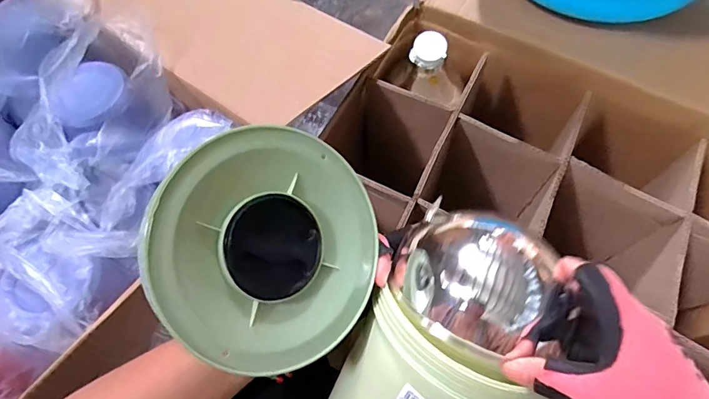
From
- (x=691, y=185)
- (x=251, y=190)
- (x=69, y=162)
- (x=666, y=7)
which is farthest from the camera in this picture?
(x=666, y=7)

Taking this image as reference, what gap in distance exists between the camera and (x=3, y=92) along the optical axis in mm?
511

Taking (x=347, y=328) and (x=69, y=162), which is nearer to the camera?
(x=347, y=328)

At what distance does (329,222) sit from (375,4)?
0.977 metres

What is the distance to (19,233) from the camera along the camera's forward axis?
42.5 cm

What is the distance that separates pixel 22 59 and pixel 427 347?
563mm

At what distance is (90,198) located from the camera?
18.30 inches

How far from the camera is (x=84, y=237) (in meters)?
0.429

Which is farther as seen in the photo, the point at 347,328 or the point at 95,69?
the point at 95,69

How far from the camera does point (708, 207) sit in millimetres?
659

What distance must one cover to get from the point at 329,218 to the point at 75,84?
0.407 m

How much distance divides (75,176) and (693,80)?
0.812 metres

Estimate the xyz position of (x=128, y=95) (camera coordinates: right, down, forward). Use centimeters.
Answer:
(-24.9, -11.4, 47.3)

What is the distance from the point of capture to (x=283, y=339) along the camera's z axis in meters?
0.280

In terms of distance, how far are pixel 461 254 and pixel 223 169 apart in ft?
0.592

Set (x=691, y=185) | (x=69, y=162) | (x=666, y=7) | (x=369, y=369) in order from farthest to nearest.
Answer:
(x=666, y=7) → (x=691, y=185) → (x=69, y=162) → (x=369, y=369)

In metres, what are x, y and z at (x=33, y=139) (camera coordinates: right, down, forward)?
(-0.350, -0.065, 0.467)

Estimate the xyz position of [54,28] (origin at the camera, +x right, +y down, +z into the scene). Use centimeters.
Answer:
(-36.6, -20.9, 52.4)

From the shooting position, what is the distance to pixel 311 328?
292 millimetres

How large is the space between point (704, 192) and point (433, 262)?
59.4 cm

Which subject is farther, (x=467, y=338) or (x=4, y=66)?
(x=4, y=66)

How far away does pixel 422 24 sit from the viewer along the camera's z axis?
2.186ft

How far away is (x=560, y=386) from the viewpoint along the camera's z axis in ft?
0.819
